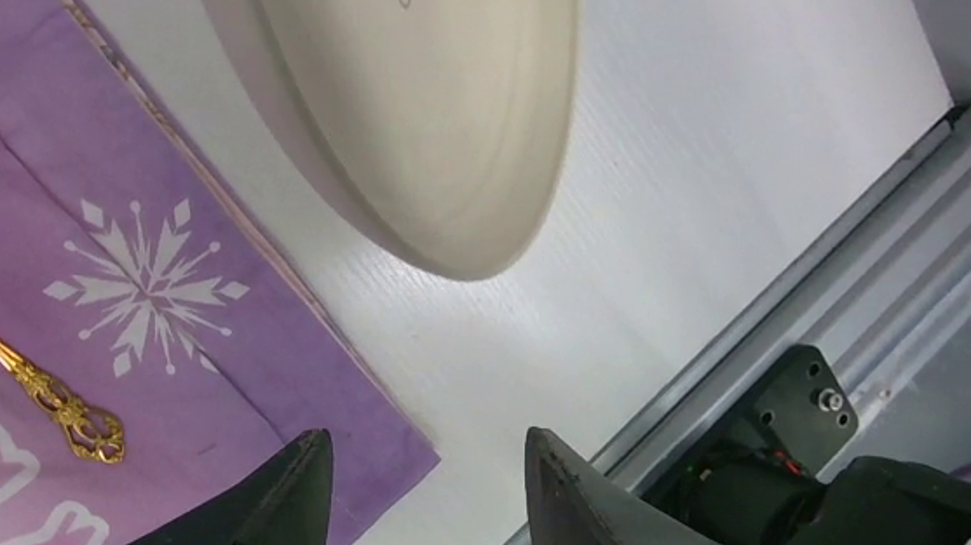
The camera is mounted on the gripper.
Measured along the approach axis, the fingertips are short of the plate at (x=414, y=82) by 0.087 meters.
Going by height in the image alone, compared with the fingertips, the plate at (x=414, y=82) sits higher.
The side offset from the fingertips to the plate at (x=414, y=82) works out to 0.004 meters to the left.
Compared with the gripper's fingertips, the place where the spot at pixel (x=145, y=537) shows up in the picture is lower.
